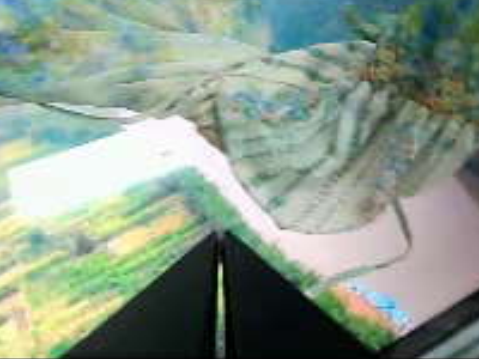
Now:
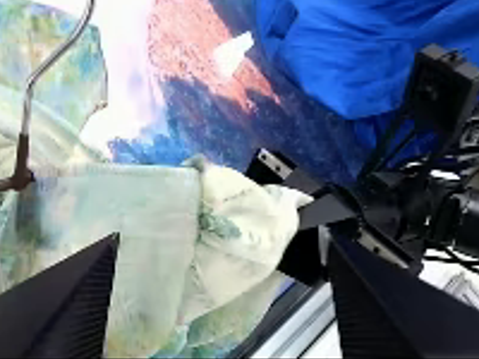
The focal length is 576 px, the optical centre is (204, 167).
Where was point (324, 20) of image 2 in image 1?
out of view
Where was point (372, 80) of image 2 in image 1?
out of view
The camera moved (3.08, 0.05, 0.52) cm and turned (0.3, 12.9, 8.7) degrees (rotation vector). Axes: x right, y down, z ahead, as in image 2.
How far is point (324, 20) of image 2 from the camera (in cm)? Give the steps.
Match in image 1: out of view, so can't triangulate
Depth by eye ≈ 79.1 cm
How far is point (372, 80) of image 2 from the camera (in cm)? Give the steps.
Match in image 1: out of view, so can't triangulate
Depth by eye ≈ 77.5 cm
